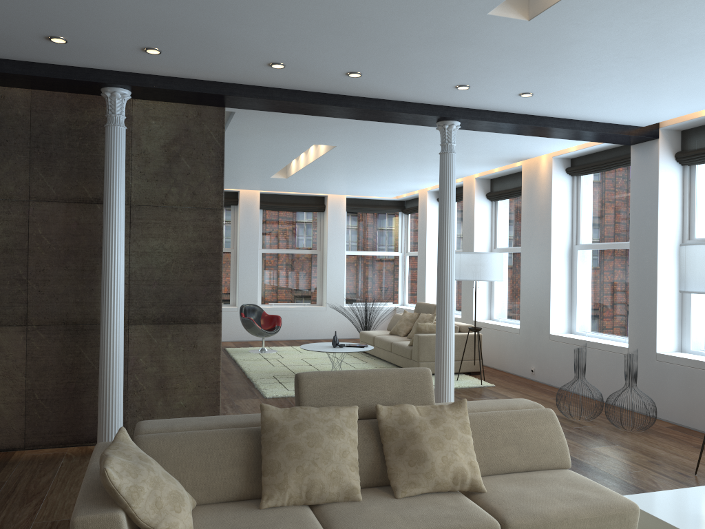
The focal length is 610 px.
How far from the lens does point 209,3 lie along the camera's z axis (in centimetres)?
346

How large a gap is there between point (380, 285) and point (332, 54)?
9384 mm

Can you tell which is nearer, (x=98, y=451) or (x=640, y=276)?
(x=98, y=451)

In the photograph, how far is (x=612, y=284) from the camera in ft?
24.3

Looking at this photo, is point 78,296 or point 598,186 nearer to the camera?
point 78,296

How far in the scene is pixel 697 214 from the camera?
20.7 feet

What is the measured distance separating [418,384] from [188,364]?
8.54 ft

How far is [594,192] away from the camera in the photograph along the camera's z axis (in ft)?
25.6

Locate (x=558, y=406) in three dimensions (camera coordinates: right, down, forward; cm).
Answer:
(210, 144, 623)

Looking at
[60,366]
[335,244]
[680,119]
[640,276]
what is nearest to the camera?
[60,366]

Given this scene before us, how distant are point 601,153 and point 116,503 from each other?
695 cm

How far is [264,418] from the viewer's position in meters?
3.02

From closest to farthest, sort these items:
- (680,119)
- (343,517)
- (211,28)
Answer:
(343,517)
(211,28)
(680,119)

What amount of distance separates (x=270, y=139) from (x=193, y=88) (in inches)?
90.8

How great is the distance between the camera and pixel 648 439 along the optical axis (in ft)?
18.0

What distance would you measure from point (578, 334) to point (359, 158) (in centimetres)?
372

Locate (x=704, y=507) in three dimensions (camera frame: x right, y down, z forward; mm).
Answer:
(1985, 1372, 3441)

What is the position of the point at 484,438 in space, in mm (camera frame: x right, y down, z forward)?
(730, 962, 3379)

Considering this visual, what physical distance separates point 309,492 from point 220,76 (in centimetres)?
332

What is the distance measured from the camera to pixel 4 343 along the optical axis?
4.86m

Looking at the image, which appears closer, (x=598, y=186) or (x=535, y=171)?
(x=598, y=186)

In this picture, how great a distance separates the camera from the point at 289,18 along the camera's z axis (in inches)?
144

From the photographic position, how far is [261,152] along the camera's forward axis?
8014mm
